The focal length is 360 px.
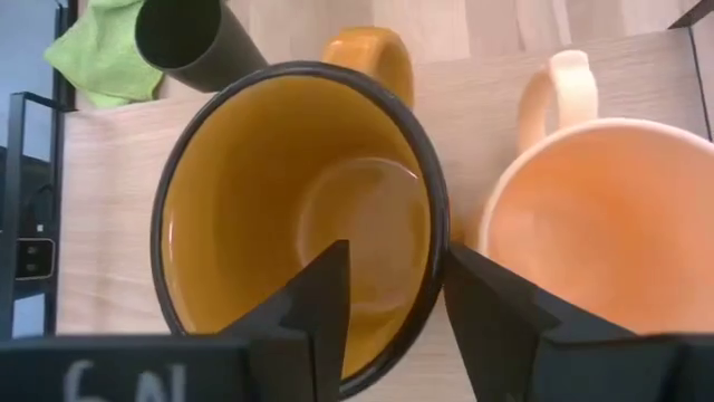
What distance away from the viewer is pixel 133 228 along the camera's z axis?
0.238 metres

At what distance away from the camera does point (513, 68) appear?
212mm

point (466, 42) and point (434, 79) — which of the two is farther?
point (466, 42)

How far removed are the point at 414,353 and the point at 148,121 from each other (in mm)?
227

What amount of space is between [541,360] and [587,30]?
0.400 m

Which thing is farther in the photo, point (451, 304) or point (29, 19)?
point (29, 19)

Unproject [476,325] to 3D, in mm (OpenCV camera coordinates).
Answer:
(24, 25, 72)

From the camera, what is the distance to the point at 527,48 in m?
0.352

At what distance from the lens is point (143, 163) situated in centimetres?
24.3

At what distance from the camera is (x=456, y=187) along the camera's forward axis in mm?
209

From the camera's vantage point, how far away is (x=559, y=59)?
13.3cm

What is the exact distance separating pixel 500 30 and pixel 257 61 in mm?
239

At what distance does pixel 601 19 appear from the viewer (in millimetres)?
343

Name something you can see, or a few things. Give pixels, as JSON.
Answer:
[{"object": "peach mug", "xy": [604, 212]}, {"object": "amber mug", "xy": [301, 212]}]

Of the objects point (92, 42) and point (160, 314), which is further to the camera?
point (92, 42)

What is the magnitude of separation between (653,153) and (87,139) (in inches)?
12.45

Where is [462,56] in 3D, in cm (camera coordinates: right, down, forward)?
(10.7, -14.5, 36.1)

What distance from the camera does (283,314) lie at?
6.3 cm
